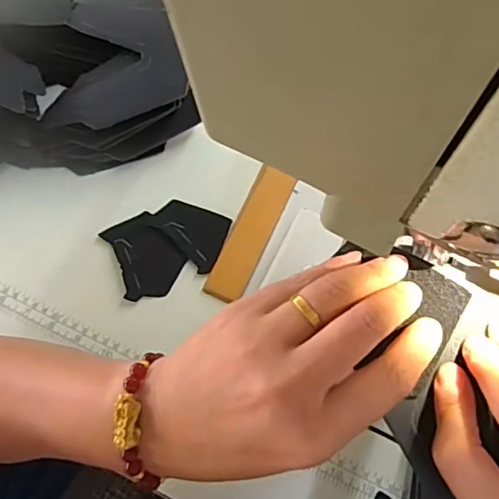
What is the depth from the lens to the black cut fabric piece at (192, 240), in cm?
46.8
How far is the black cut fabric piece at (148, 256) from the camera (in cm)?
46.3
